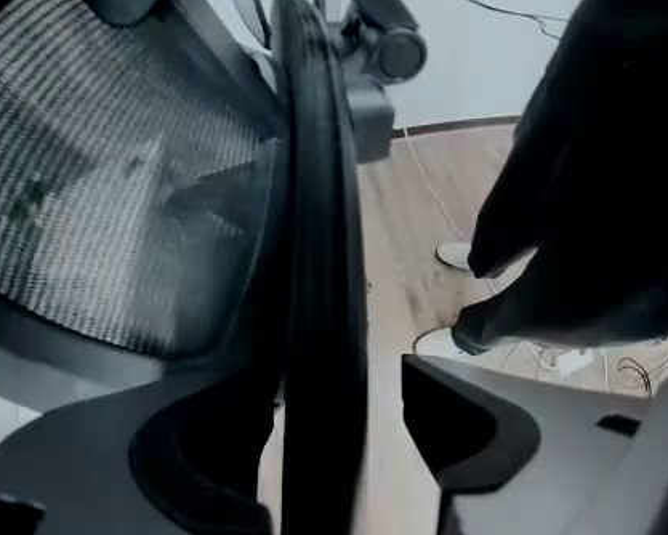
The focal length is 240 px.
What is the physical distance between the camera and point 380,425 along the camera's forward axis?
92.8 cm

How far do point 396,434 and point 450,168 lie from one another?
1408 millimetres

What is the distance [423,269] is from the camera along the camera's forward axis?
3.655ft

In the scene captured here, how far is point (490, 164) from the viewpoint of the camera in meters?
1.23

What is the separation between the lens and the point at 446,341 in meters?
0.94

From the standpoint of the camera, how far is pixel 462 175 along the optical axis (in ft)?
4.07

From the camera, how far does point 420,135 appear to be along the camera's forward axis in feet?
4.50

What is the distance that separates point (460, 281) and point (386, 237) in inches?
16.47

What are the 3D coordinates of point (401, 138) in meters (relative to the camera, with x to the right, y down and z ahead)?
(0.430, -0.824, 1.385)

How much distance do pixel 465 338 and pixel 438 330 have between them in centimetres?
18.8

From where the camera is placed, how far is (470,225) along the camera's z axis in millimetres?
1144

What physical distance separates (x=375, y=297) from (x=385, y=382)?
381 mm

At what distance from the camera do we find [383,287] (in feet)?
3.67

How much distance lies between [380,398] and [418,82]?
1.57 meters

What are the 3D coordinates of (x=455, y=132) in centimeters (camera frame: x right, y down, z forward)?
(80.4, -88.7, 134.4)

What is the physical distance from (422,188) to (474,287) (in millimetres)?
606

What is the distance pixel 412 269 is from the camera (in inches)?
44.20

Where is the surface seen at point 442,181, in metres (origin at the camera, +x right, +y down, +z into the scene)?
(0.620, -0.483, 1.245)
